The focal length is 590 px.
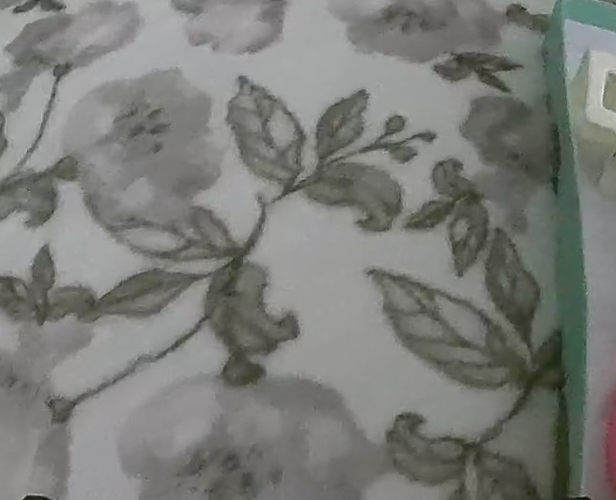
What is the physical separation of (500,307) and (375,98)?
9.5 centimetres

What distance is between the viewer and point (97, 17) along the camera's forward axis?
0.837ft

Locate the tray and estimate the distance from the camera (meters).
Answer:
[571, 271], 0.175 meters

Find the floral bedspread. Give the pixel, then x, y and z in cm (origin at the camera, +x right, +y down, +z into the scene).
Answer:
[115,254], at (-6.7, 0.1, 19.9)

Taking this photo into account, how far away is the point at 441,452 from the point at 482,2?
200 mm

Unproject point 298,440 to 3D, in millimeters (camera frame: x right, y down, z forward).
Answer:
(-3, 57, 171)

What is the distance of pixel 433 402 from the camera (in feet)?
0.574

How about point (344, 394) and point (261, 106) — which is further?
point (261, 106)

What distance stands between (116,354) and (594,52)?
203mm

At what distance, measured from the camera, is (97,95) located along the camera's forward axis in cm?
23.2

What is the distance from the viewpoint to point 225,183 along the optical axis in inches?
8.29

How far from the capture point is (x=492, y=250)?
197 millimetres

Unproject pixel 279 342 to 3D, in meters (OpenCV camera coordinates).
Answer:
(-0.009, 0.029, 0.185)

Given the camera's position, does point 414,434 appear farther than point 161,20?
No

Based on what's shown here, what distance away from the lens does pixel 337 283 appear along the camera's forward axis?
193mm

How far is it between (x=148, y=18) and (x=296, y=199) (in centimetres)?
12.2

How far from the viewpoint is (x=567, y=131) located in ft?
0.611

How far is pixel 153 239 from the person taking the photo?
20.2cm
